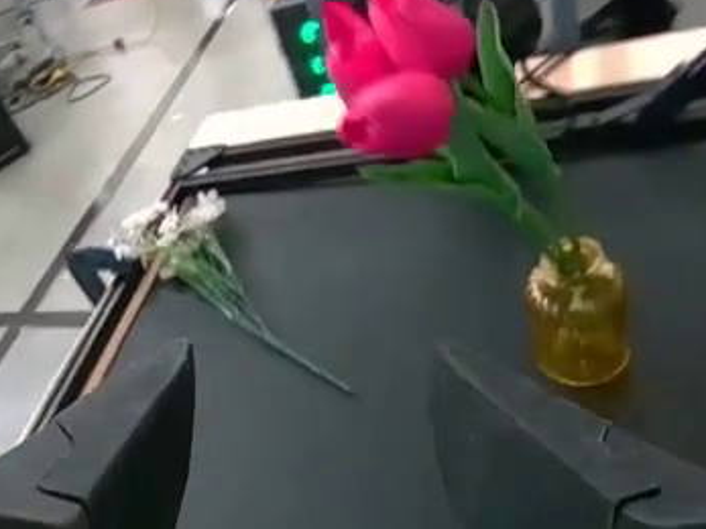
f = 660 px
Comparing the point at (33, 298) and the point at (165, 448), the more distant object is the point at (33, 298).
From the lens, the point at (29, 409) is about 190.9 centimeters away.
The distance between the lens and the point at (147, 226) is 72.8 centimeters.
Of the point at (230, 228) and the point at (5, 342), the one in front from the camera's view is the point at (230, 228).
